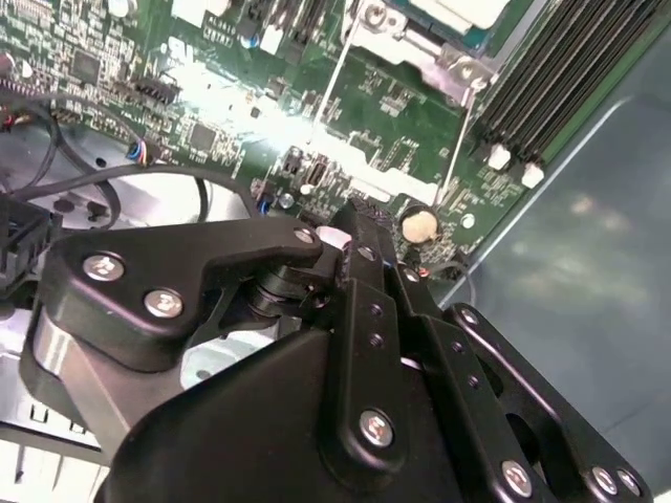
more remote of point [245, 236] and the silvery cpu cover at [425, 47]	silvery cpu cover at [425, 47]
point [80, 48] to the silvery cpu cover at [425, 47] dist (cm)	15.3
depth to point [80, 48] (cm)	18.5
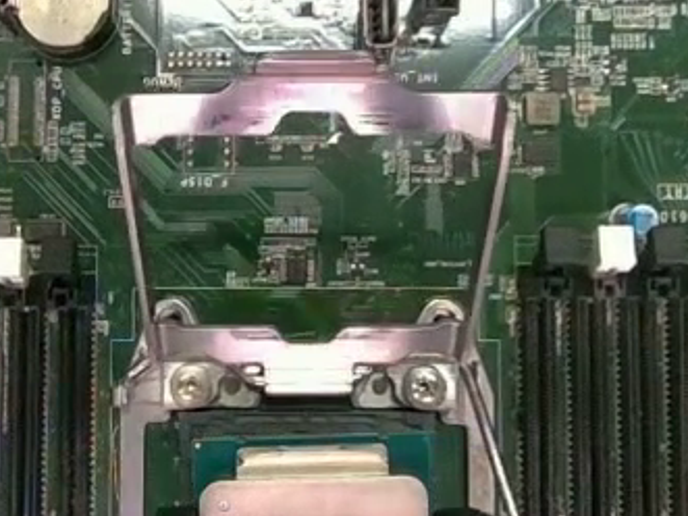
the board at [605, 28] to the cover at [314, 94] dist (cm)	6.3
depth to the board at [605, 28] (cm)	17.8
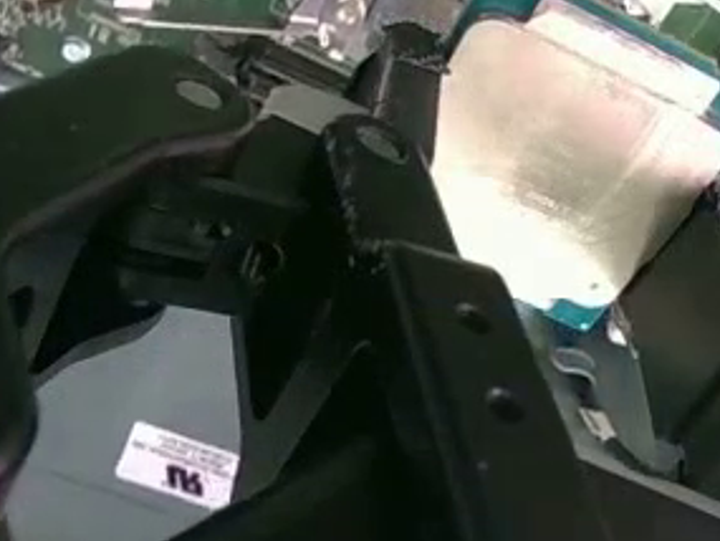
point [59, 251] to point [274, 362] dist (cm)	2.7
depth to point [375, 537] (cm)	7.3
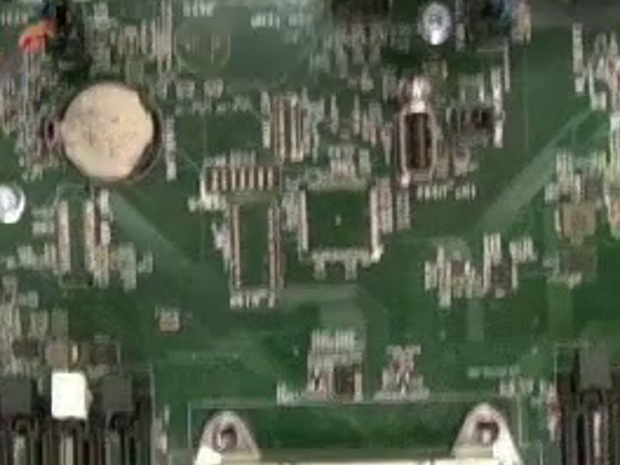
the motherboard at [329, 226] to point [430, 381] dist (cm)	4.0
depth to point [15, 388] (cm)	18.5
